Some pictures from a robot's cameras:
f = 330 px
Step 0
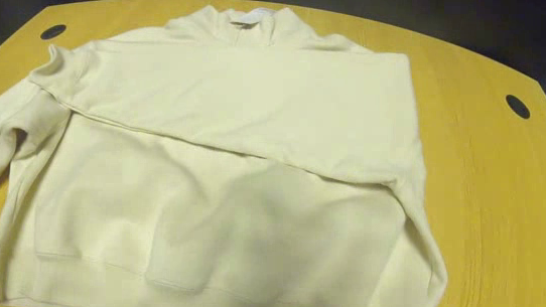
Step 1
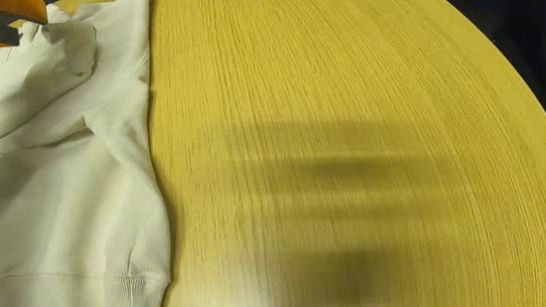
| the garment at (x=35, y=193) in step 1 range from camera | 212mm |
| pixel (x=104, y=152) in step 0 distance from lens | 283mm |
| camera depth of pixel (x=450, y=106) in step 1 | 251mm |
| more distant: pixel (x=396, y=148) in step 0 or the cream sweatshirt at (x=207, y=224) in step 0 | Pixel (x=396, y=148) in step 0 |
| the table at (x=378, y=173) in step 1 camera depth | 222mm |
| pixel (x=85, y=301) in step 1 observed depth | 169mm |
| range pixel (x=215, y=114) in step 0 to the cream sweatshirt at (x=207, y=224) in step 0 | 154mm |
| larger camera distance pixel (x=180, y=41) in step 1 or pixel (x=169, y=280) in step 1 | Pixel (x=180, y=41) in step 1 |
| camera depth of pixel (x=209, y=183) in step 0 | 295mm |
